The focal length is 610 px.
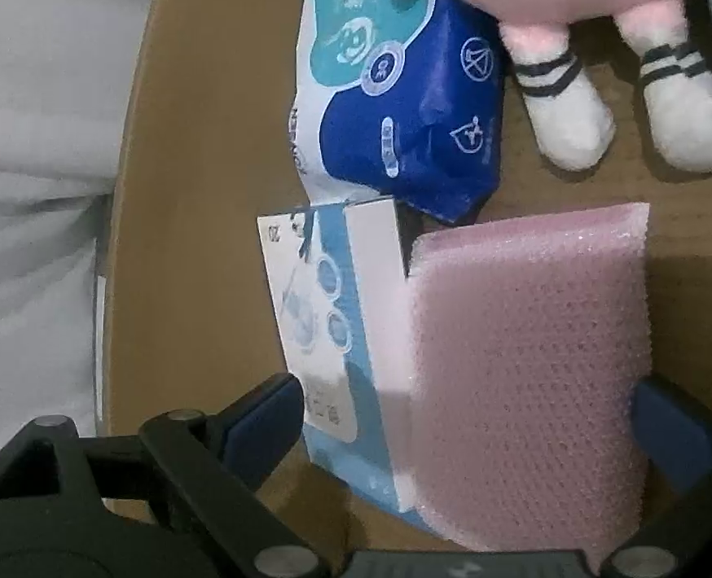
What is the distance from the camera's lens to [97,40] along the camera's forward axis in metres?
1.05

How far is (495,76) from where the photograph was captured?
18.6 cm

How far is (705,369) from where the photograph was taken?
0.14 m

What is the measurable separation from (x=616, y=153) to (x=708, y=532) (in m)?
0.12

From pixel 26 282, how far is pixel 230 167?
1.07m

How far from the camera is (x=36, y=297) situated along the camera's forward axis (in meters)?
1.17

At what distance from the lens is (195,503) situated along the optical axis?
0.242 feet

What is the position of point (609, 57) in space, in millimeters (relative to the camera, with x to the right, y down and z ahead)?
(72, -68, 158)

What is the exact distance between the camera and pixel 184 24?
261 millimetres

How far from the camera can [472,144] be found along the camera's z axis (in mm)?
186

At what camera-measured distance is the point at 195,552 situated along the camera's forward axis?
0.06 meters

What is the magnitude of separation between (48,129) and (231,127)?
3.080ft

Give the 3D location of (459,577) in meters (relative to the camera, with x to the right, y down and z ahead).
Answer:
(0.009, 0.029, 0.057)

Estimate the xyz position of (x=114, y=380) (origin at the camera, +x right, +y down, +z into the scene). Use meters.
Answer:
(-0.110, 0.041, 0.258)

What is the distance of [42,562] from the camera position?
0.185 ft
